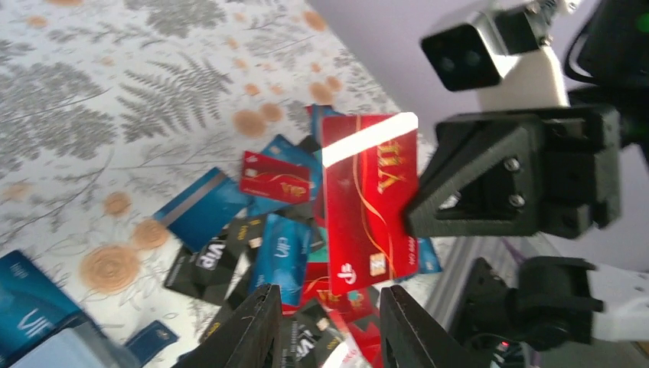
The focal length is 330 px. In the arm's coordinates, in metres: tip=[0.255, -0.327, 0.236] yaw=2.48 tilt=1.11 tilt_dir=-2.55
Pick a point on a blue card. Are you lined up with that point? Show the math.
Blue card: pixel (280, 266)
Spot straight below the gripper: (182, 362)
Offset right in the image ≈ 0.075 m
Offset up in the image ≈ 0.089 m
Image right, in the arm's axes = (cos(yaw), sin(yaw)) = (cos(2.48), sin(2.48)) = (-0.789, 0.614)
Image up, in the arm's axes = (-sin(yaw), cos(yaw)) = (-0.614, -0.789)
Move = offset right · image right + offset up · image up = 0.075 · (-0.789, 0.614) + 0.089 · (-0.614, -0.789) = (-0.114, -0.024) m
New position = tip + move = (0.255, -0.327) + (-0.114, -0.024) = (0.141, -0.351) m
Length of the move = √((-0.114)² + (-0.024)²) = 0.116 m
Lined up (within 0.02 m)? 0.116 ≥ 0.02, so no
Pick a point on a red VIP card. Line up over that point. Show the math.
Red VIP card: pixel (275, 179)
Spot straight below the gripper: (182, 362)
Offset right in the image ≈ 0.060 m
Offset up in the image ≈ 0.187 m
Image right, in the arm's axes = (cos(yaw), sin(yaw)) = (cos(2.48), sin(2.48)) = (-0.789, 0.614)
Image up, in the arm's axes = (-sin(yaw), cos(yaw)) = (-0.614, -0.789)
Move = offset right · image right + offset up · image up = 0.060 · (-0.789, 0.614) + 0.187 · (-0.614, -0.789) = (-0.162, -0.111) m
New position = tip + move = (0.255, -0.327) + (-0.162, -0.111) = (0.093, -0.438) m
Length of the move = √((-0.162)² + (-0.111)²) = 0.196 m
Lined up already (within 0.02 m)? 0.196 ≥ 0.02, so no
